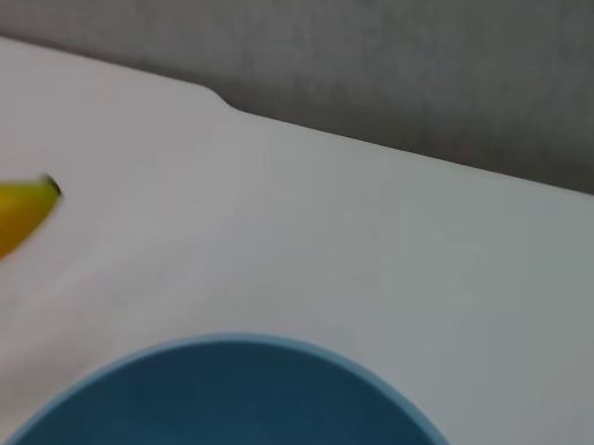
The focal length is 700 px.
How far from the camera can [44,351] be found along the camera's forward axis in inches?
15.01

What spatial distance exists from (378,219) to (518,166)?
0.14 metres

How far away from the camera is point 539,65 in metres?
0.49

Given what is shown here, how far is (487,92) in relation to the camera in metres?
0.52

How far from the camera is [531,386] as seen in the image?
35.0cm

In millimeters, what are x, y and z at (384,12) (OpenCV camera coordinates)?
(64, -154, 515)

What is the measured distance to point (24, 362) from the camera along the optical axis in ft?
1.23

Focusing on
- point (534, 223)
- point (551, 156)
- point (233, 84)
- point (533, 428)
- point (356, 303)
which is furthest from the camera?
point (233, 84)

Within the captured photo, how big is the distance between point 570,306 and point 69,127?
0.40m

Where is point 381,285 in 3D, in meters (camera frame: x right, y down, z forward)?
(0.050, 0.038, 0.415)

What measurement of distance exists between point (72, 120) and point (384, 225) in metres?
0.29

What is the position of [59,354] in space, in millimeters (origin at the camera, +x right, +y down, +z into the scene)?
(-127, 71, 379)

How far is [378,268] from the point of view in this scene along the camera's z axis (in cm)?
42.8

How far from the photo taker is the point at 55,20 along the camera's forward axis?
2.201 ft

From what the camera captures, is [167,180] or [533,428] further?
[167,180]

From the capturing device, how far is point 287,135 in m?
0.56

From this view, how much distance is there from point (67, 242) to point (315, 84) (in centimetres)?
24.1

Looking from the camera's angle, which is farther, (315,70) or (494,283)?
(315,70)

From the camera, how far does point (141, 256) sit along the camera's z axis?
1.457ft

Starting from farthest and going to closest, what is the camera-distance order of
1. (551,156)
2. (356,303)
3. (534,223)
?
(551,156) → (534,223) → (356,303)

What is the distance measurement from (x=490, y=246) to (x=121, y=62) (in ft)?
1.31

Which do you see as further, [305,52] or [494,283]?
[305,52]

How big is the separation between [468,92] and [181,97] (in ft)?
0.80
